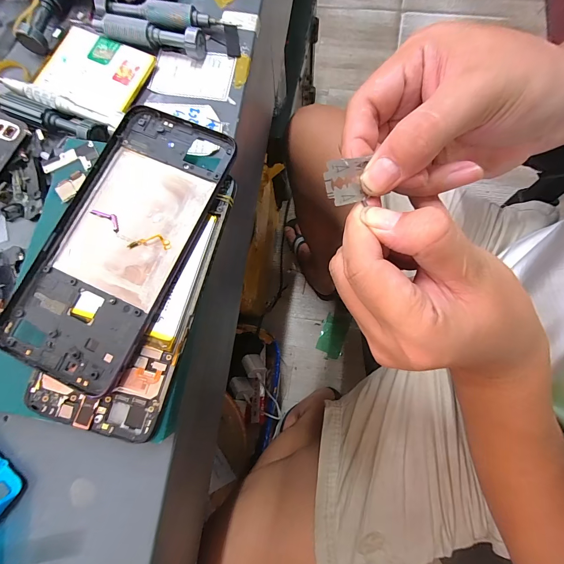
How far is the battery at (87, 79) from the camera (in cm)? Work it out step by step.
Edge pixels: (54, 51), (139, 91)
True span across the view ≈ 6.8 cm
Apparent span = √((139 - 54)² + (91 - 51)²) = 94 px
Focal length ≈ 300 px
Distance = focal length · true span / apparent span = 300 · 6.8 / 94 = 21.7 cm
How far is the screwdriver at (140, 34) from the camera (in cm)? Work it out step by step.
Edge pixels: (89, 24), (206, 46)
True span across the view ≈ 8.6 cm
Apparent span = √((206 - 89)² + (46 - 24)²) = 119 px
Distance = focal length · true span / apparent span = 300 · 8.6 / 119 = 21.7 cm
